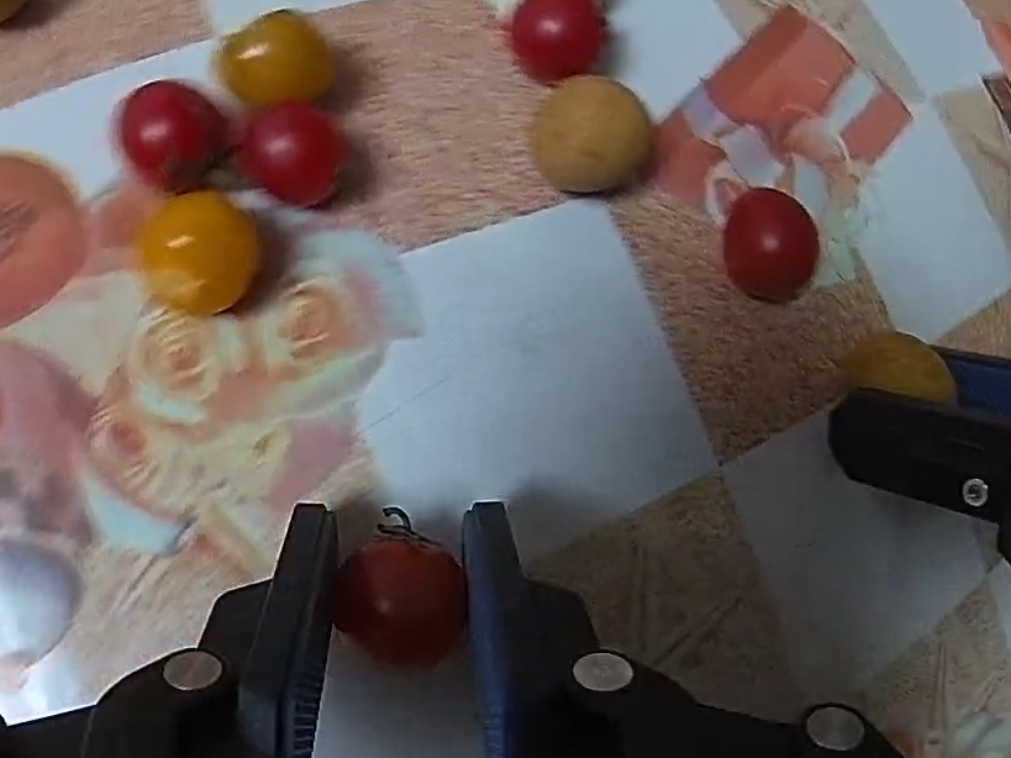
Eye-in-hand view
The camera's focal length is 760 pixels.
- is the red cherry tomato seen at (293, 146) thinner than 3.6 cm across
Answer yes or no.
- Yes.
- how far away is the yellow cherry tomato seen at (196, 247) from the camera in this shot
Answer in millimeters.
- Approximately 128 mm.
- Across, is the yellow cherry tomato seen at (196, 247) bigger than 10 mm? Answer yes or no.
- Yes.
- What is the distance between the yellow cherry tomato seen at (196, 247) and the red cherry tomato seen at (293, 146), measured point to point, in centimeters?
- Approximately 2.7 cm.
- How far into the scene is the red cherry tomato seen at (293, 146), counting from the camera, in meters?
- Approximately 0.137 m.
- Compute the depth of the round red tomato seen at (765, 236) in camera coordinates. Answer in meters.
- Approximately 0.144 m.
